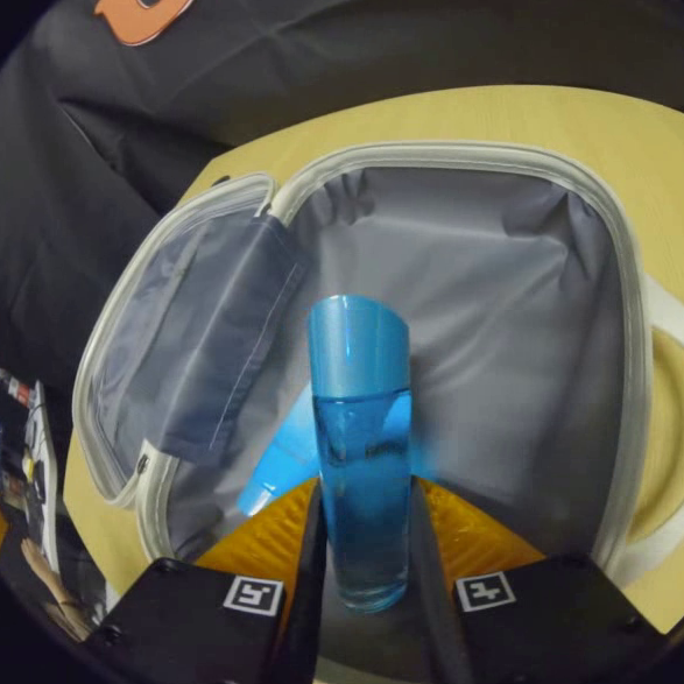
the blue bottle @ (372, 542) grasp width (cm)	3.1
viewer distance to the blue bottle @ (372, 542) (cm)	12.6
